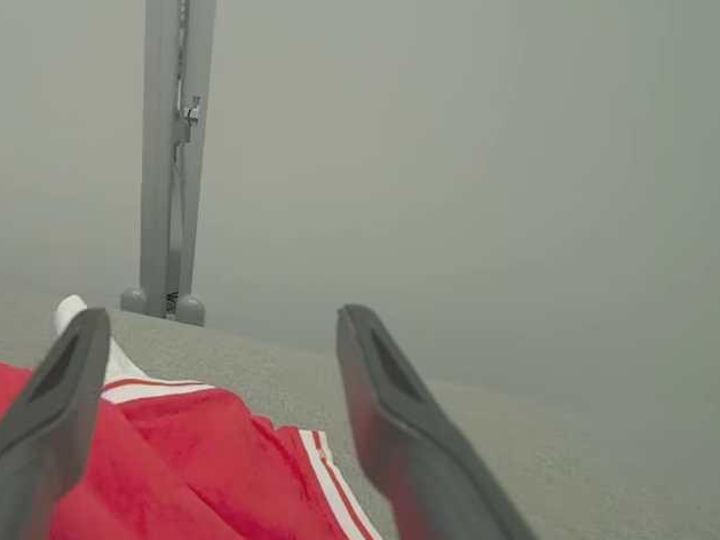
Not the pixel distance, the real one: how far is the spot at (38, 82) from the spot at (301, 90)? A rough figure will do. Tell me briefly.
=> Measured point to point, the spot at (38, 82) and the spot at (301, 90) are 32 centimetres apart.
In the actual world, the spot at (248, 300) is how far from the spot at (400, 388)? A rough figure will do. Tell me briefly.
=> The distance of the spot at (248, 300) from the spot at (400, 388) is about 65 centimetres.
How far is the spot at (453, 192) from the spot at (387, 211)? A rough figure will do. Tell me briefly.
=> distance from the spot at (453, 192) to the spot at (387, 211) is roughly 7 centimetres
